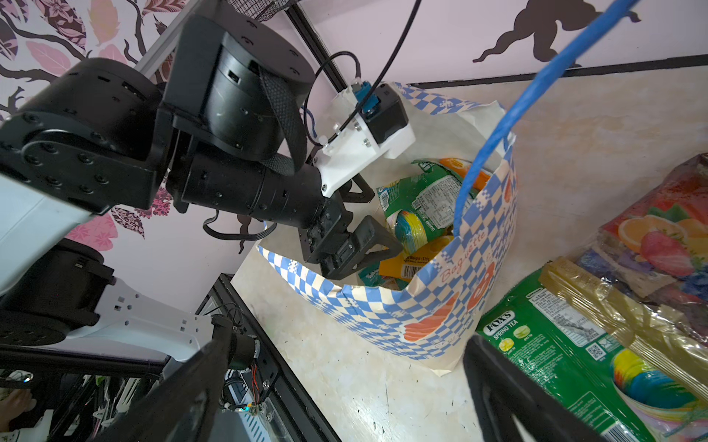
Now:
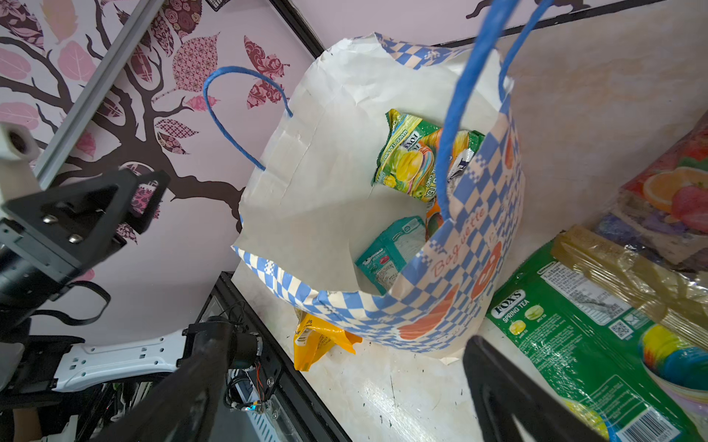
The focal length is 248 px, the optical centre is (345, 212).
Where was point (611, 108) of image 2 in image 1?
[595, 157]
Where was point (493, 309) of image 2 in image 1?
[485, 327]
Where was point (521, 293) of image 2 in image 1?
[511, 314]
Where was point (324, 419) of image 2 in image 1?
[318, 423]
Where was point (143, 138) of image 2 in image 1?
hidden
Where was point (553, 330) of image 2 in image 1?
[537, 349]
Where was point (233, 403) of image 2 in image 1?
[226, 404]
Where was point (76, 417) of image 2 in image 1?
[52, 411]
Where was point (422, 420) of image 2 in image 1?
[413, 427]
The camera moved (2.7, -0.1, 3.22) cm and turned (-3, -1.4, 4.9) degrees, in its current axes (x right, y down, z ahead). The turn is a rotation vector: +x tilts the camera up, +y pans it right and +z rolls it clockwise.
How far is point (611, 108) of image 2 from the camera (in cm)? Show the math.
Same point in image 1: (595, 157)
Lens distortion: small, but non-square pixels can throw off triangulation
Depth by eye ≈ 32.7 cm
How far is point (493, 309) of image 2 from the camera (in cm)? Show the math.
Same point in image 1: (485, 327)
Lens distortion: small
Without the rotation = (485, 327) rotated by (3, 1.4, -4.9) degrees = (499, 301)
Disparity in y = 301 − 309 = -8 px, too small to triangulate
Depth by eye ≈ 30.0 cm
